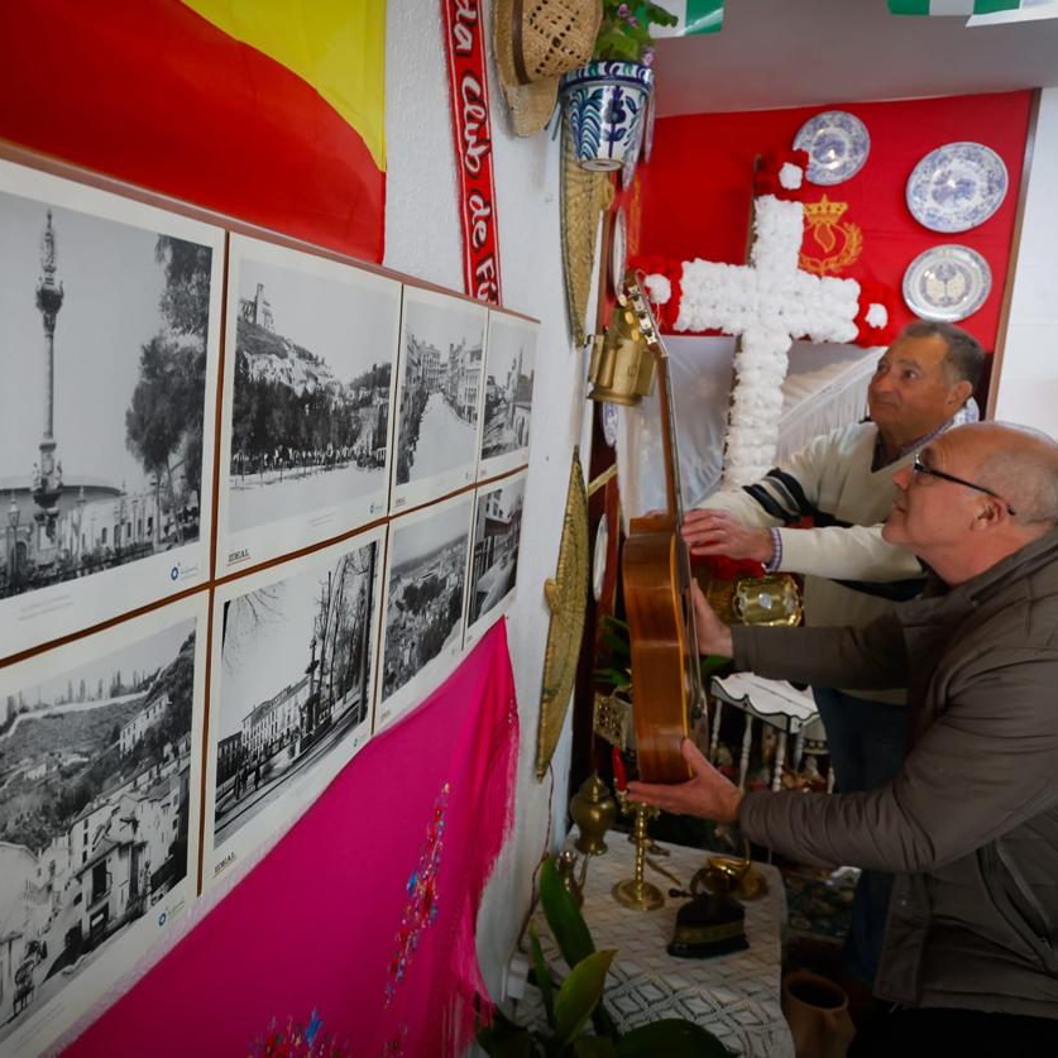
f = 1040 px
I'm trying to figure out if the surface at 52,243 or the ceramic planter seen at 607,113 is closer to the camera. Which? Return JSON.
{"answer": "surface at 52,243"}
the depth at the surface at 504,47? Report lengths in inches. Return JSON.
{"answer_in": 53.7}
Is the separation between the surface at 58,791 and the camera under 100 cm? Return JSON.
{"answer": true}
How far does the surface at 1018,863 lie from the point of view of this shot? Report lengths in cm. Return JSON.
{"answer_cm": 154.1}
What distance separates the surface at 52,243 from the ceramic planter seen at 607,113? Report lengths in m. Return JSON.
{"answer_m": 1.131}
